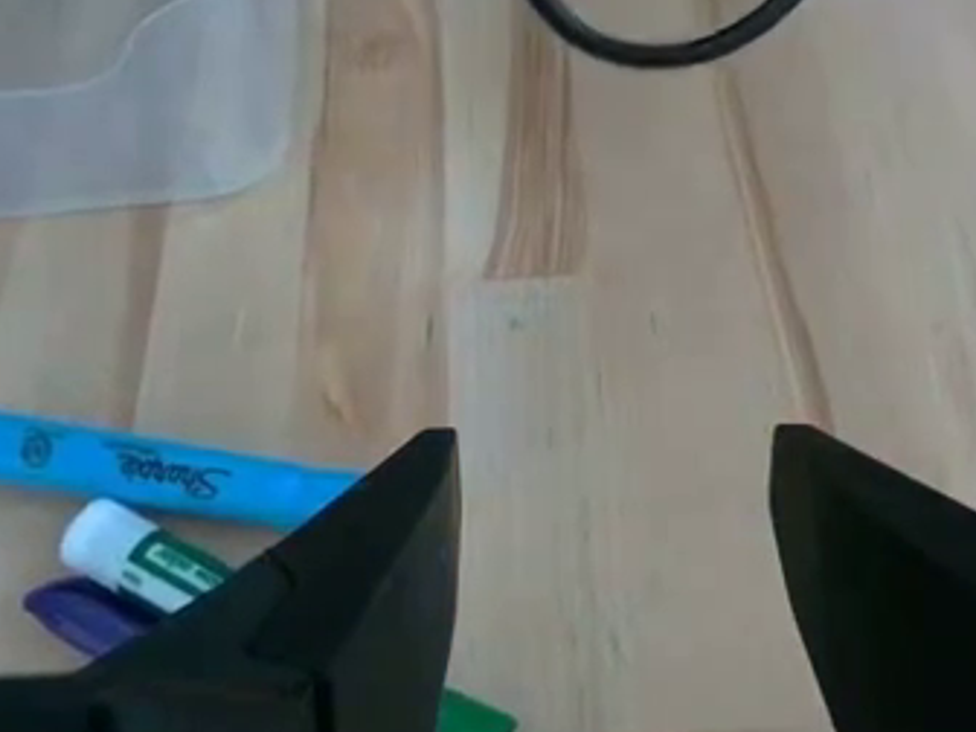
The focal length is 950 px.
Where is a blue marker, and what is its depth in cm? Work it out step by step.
Position in the image: (7, 448)
Edge pixels: (143, 508), (155, 439)
Apparent size = sqrt((155 - 143)^2 + (508 - 439)^2) = 70 px
Actual size: about 1.7 cm
Distance from the camera = focal length * actual size / apparent size = 950 * 1.7 / 70 = 23.1 cm
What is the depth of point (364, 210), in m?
0.30
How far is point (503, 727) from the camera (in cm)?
20.6
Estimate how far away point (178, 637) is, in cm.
6.1
